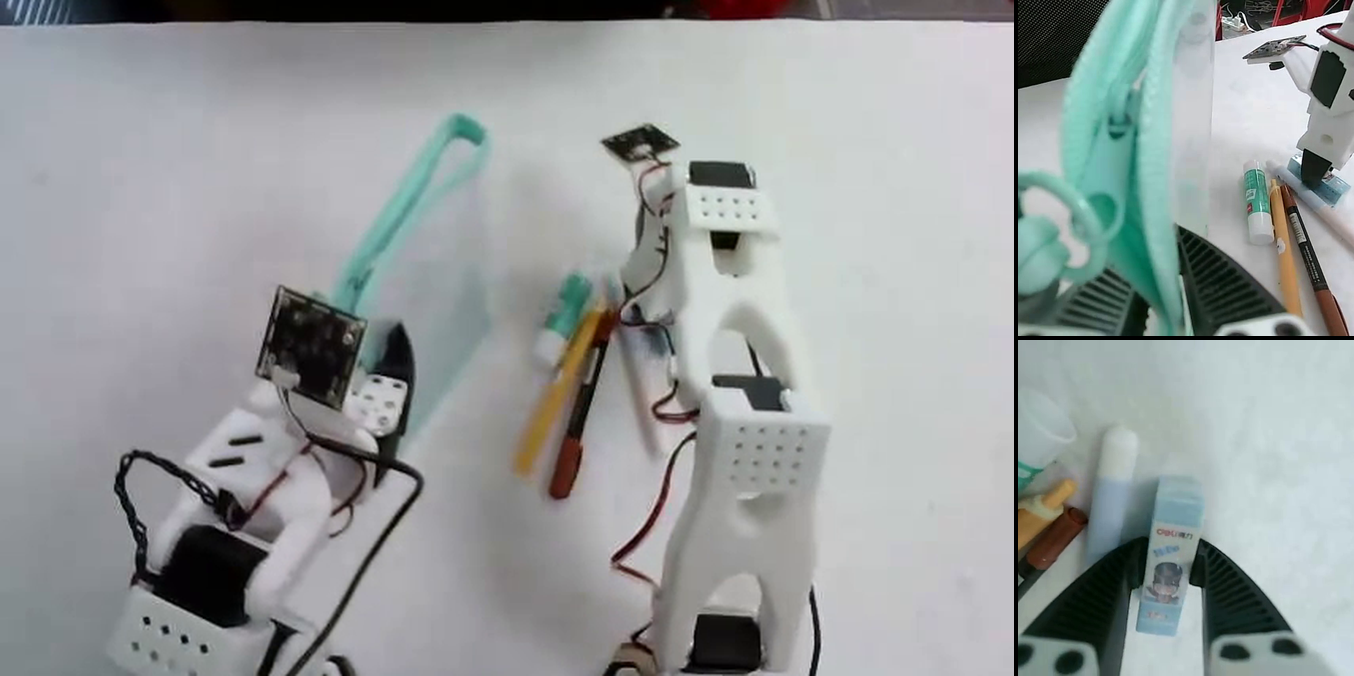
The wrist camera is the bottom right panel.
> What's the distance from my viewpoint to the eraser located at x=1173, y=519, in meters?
approximately 0.108 meters
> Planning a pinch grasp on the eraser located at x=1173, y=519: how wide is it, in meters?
approximately 0.017 meters
